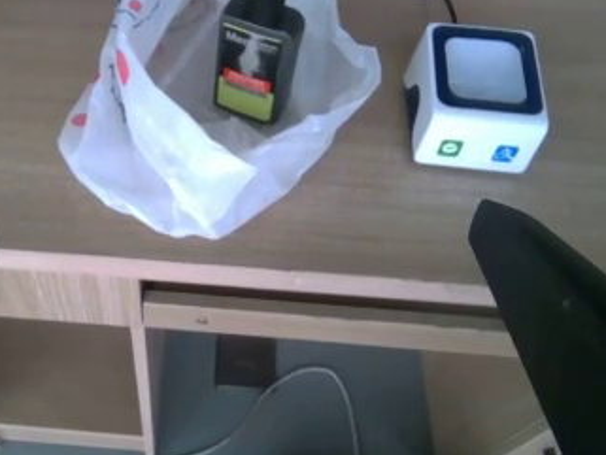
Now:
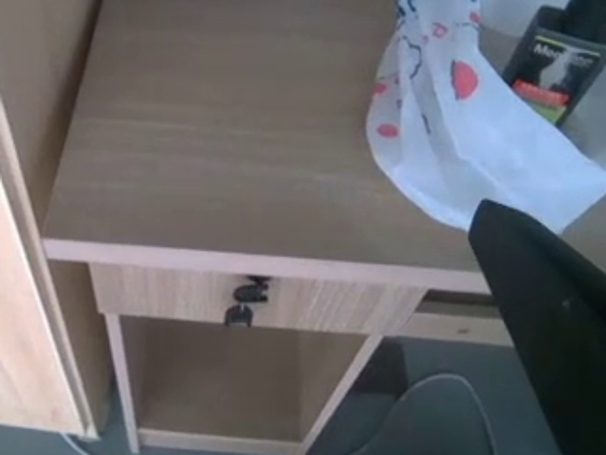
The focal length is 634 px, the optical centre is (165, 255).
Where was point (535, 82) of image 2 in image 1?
[238, 69]
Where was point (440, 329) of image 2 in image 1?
[180, 319]
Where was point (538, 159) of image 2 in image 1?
[182, 145]
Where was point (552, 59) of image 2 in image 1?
[243, 46]
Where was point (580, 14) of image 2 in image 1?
[256, 0]
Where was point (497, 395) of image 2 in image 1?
[363, 388]
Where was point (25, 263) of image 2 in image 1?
out of view
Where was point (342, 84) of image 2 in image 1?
[82, 74]
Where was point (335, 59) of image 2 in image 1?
[82, 50]
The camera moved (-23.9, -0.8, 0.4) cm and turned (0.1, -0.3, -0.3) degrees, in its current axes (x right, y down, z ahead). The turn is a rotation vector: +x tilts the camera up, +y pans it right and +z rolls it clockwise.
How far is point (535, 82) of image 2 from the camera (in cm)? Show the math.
Match in image 1: (238, 69)
Lens distortion: small
Without the rotation = (238, 69) rotated by (-0.1, 0.3, 0.3) degrees = (242, 70)
Shift in x = 242 - 535 = -293 px
Pixels from centre = 242 - 165 = 77 px
Depth = (focal length × move right - pixels from centre × move ahead) / shift = (634 × (-23.9) - 77 × 0.4) / (-293) = (-15152.6 - 30.8) / (-293) = -15183.4 / (-293) = 51.8 cm
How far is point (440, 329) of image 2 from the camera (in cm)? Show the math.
Match in image 1: (180, 319)
Lens distortion: small
Without the rotation = (180, 319) rotated by (-0.1, 0.3, 0.3) degrees = (183, 320)
Shift in x = 183 - 440 = -257 px
Pixels from centre = 183 - 165 = 18 px
Depth = (focal length × move right - pixels from centre × move ahead) / shift = (634 × (-23.9) - 18 × 0.4) / (-257) = (-15152.6 - 7.2) / (-257) = -15159.8 / (-257) = 59.0 cm
